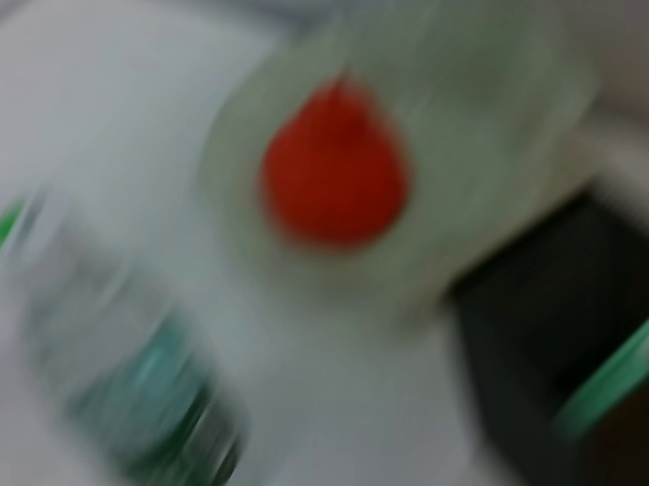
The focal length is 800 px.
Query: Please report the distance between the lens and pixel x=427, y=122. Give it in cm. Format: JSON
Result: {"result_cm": 53.3}
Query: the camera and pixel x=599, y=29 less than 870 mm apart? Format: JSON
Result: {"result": true}
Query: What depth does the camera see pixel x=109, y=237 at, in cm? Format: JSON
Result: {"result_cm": 55.7}
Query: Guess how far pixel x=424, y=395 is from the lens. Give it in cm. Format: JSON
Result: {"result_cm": 40.4}
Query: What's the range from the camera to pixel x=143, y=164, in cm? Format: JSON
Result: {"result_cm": 60.4}
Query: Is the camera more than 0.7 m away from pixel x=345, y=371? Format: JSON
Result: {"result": false}
